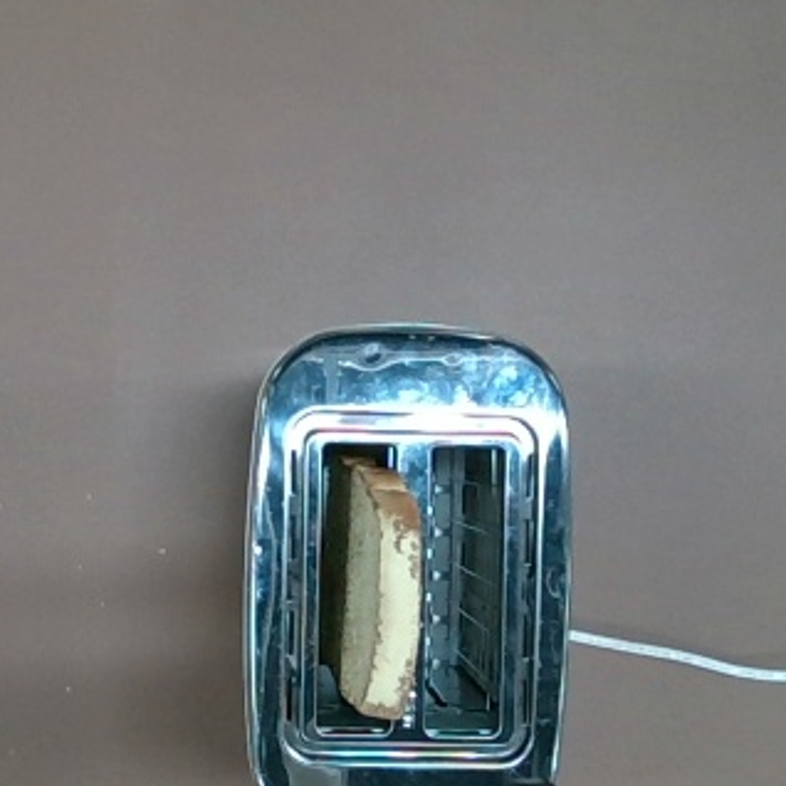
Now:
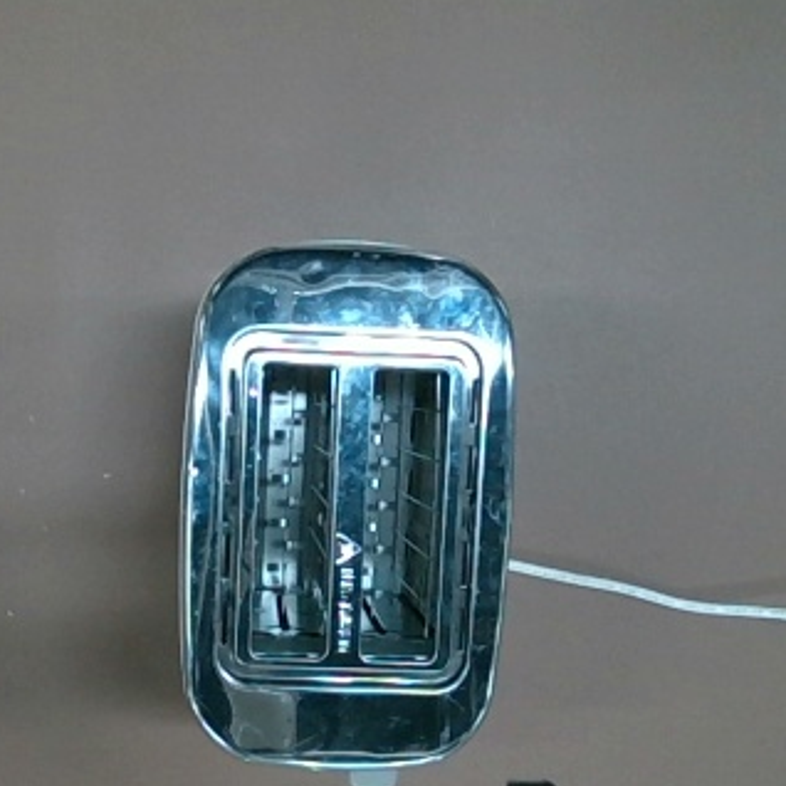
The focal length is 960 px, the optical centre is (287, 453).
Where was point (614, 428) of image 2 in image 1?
[663, 496]
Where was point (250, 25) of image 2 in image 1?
[297, 116]
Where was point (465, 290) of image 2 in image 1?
[519, 369]
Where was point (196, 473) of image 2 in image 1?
[259, 552]
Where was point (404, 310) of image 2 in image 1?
[459, 389]
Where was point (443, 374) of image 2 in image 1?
[499, 450]
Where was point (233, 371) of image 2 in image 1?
[294, 452]
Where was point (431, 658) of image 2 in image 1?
[495, 732]
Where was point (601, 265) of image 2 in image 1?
[645, 336]
